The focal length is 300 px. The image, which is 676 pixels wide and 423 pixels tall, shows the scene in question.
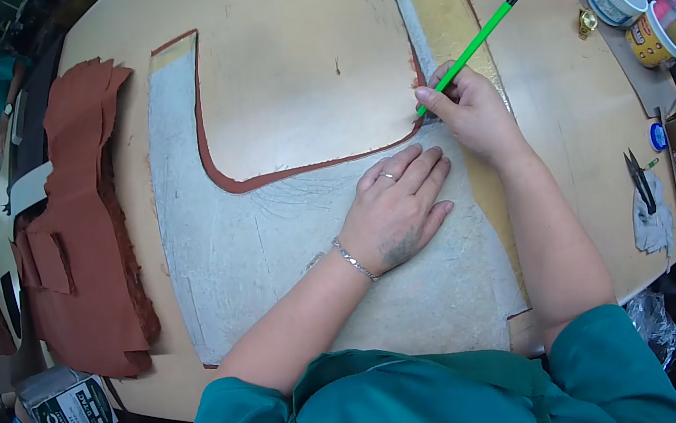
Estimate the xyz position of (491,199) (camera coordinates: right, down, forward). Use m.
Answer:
(0.164, -0.011, 0.286)

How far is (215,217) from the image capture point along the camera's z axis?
338 mm

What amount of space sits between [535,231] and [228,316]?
0.353m

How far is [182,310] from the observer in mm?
349

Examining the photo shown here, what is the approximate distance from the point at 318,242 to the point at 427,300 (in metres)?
0.135

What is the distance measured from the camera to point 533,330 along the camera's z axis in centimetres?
28.0

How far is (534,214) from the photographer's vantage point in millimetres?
217

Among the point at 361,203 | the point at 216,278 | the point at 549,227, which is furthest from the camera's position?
the point at 216,278

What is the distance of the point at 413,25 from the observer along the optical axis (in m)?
0.296

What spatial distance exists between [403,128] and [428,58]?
0.092 m

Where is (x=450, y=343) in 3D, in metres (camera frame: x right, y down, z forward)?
(0.124, 0.153, 0.297)

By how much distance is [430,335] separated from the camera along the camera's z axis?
0.986 feet

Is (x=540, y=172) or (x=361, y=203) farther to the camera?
(x=361, y=203)

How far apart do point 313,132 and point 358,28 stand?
14.0 centimetres

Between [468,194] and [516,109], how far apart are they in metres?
0.120

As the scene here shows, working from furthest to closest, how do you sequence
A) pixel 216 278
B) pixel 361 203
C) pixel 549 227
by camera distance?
1. pixel 216 278
2. pixel 361 203
3. pixel 549 227

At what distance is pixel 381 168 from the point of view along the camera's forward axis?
0.934ft

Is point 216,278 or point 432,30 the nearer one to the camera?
point 432,30

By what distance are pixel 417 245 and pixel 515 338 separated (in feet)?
0.589

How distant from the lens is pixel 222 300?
13.37 inches

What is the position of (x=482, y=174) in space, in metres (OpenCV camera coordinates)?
(0.153, -0.038, 0.288)

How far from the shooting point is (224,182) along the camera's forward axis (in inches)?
13.23
